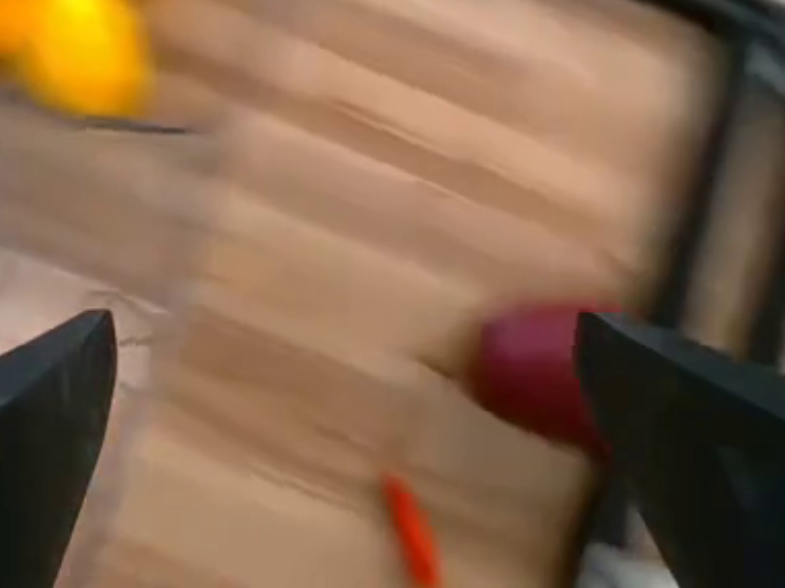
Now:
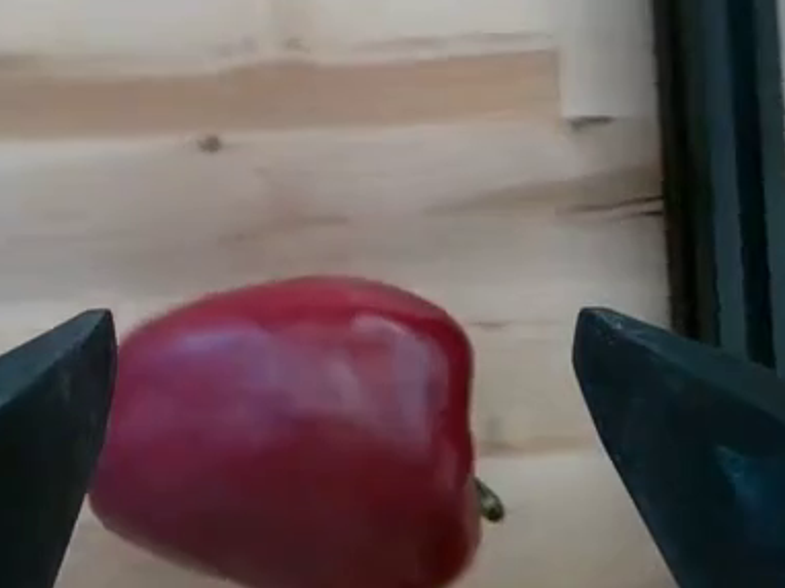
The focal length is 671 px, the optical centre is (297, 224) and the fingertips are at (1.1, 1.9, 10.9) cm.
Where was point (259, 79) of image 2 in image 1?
[472, 172]
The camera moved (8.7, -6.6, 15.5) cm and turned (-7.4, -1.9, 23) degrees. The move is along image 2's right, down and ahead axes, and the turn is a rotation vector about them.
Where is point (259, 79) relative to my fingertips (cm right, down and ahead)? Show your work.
Match in image 1: (472, 172)
Lens distortion: small
Without the rotation = (472, 172) rotated by (7.4, 1.9, -23) degrees = (447, 13)
Parallax in x = 447 - 259 = 188 px
Pixels from centre = 447 - 297 = 150 px
Depth = (focal length * move right - pixels from centre * move ahead) / parallax = (671 * 8.7 - 150 * 15.5) / 188 = (5837.7 - 2325) / 188 = 3512.7 / 188 = 18.7 cm
Right of the camera = (x - centre x) * depth / focal length = (259 - 297) * 18.7 / 671 = -1.1 cm
Down from the camera = (y - centre y) * depth / focal length = (79 - 224) * 18.7 / 671 = -4.0 cm
Offset = (right, down, depth) - fingertips = (-1.1, -4.0, 18.7) - (1.1, 1.9, 10.9) = (-2.2, -5.9, 7.8) cm
Between the fingers? no
